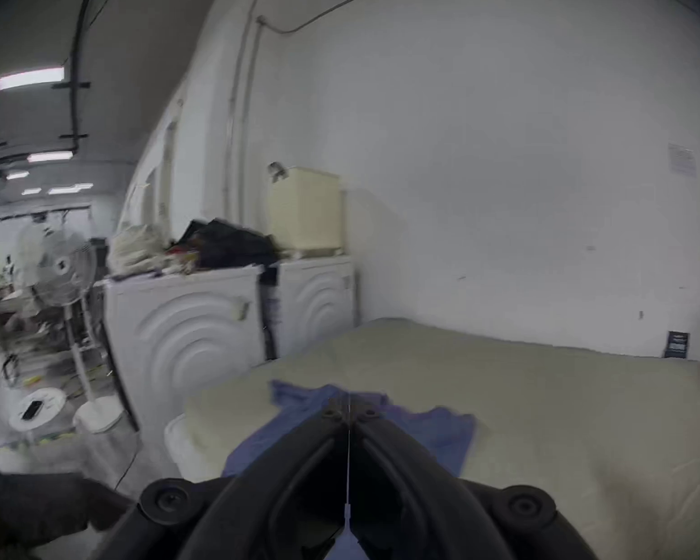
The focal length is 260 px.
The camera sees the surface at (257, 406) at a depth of 59.8 cm.
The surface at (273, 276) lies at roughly 102.9 cm from the camera.
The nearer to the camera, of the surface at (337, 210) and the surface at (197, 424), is the surface at (197, 424).
